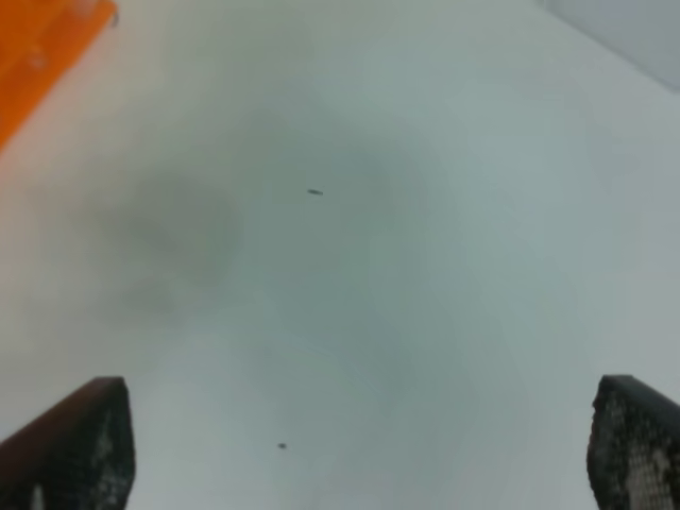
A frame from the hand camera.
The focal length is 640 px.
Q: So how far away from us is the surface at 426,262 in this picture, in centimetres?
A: 30.8
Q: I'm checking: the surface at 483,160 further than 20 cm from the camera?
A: yes
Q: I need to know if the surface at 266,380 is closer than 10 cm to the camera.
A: no
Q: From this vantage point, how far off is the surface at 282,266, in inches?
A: 10.8
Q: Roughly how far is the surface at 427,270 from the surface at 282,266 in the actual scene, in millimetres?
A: 74
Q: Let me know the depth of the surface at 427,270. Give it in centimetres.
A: 30.6
